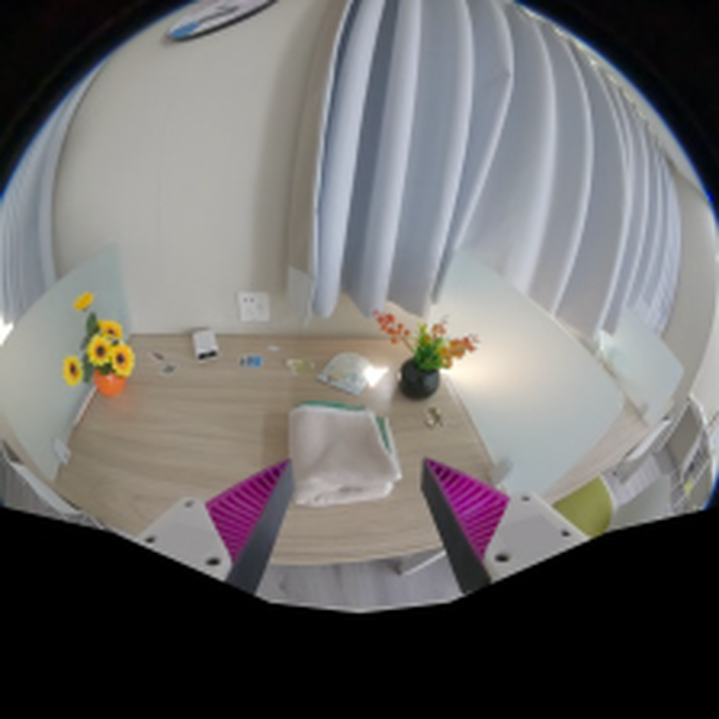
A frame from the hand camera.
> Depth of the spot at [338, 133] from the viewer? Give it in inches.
15.5 inches.
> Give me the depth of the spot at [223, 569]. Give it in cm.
5.4 centimetres.
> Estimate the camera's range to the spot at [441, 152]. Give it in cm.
46.3 centimetres.
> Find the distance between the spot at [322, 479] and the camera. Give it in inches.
16.3 inches.
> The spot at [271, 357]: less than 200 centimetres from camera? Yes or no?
Yes.
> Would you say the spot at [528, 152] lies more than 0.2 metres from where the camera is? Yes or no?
Yes.
